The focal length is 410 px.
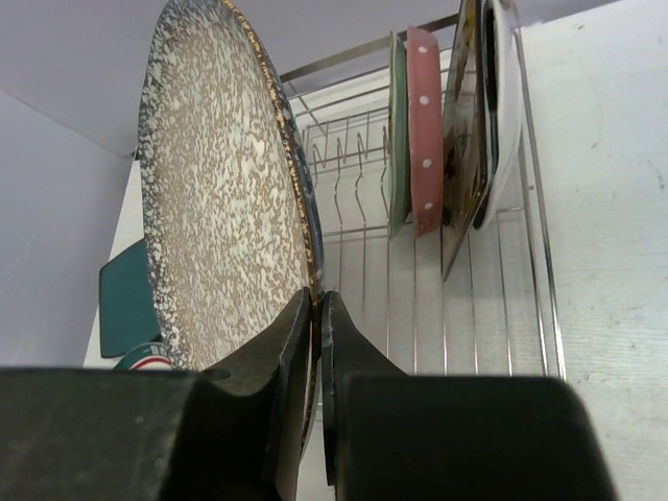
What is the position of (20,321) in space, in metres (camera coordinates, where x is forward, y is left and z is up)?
(0.660, 0.513, -0.107)

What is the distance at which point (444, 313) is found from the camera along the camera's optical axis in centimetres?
44.0

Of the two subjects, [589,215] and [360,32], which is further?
[360,32]

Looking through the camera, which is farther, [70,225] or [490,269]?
[70,225]

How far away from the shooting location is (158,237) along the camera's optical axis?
0.30 metres

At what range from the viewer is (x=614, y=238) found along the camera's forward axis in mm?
388

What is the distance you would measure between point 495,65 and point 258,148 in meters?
0.19

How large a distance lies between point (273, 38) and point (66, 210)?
496mm

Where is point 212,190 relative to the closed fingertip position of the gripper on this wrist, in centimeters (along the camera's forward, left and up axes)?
(7.7, 6.1, 5.3)

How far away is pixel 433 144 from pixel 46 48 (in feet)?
1.98

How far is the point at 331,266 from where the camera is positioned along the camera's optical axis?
525mm

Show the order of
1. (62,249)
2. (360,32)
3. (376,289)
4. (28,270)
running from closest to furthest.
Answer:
(376,289) → (360,32) → (28,270) → (62,249)

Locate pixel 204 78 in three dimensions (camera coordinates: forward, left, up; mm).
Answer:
(216, 69, 94)

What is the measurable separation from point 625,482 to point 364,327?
27.1 cm

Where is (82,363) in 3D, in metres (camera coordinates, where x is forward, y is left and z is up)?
(0.740, 0.460, -0.196)

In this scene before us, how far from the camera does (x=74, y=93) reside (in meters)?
0.68

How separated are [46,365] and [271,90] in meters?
0.76

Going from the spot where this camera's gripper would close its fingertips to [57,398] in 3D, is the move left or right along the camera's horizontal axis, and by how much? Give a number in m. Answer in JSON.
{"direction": "left", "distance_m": 0.016}

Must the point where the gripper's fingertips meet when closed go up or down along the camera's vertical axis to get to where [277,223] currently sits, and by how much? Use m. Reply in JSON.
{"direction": "up", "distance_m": 0.030}

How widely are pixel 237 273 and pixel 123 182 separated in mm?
765

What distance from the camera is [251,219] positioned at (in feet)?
0.64

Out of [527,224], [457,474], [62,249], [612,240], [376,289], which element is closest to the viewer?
[457,474]

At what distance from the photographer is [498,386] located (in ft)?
0.11

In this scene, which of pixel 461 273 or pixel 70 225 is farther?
pixel 70 225

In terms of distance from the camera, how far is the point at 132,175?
2.628ft

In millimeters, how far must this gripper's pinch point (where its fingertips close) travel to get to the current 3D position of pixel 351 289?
355

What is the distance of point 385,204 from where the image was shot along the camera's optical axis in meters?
0.51
